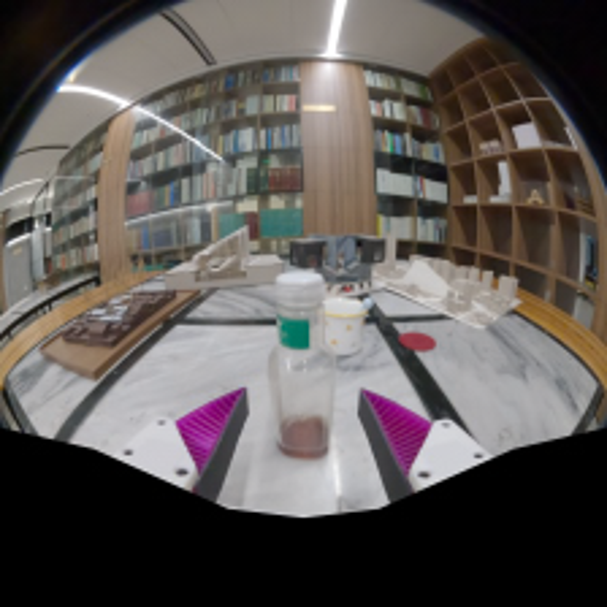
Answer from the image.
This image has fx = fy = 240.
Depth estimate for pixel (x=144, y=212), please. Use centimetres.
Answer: 228.0 centimetres
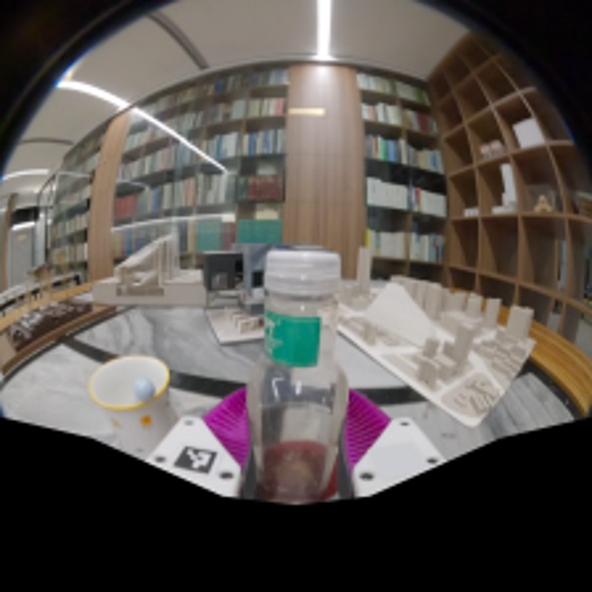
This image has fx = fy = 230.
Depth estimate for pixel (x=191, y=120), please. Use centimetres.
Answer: 183.4 centimetres
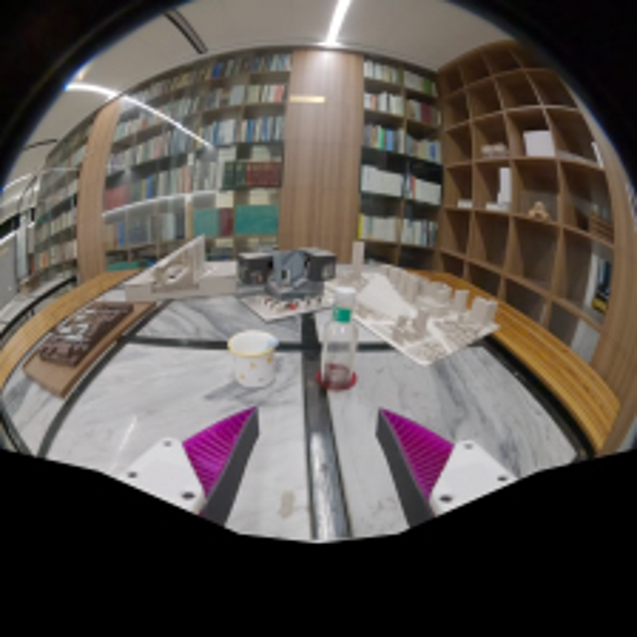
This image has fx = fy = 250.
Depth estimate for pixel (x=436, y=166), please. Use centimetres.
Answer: 222.7 centimetres
